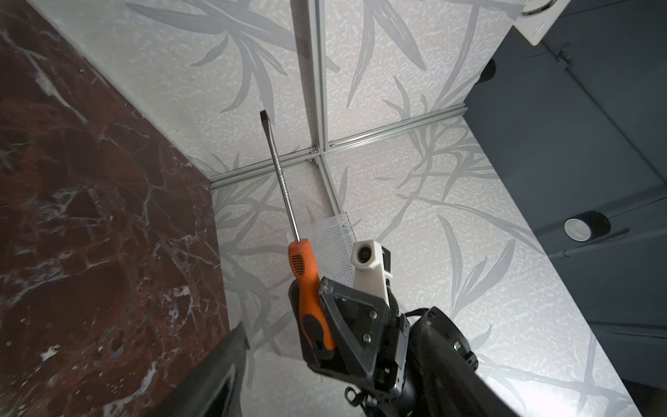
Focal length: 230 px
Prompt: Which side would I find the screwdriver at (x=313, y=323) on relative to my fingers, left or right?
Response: left

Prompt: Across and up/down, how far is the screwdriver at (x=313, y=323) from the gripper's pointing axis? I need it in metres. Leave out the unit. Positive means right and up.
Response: [-0.013, -0.077]

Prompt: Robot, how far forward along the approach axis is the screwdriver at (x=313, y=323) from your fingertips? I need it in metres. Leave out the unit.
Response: 0.070

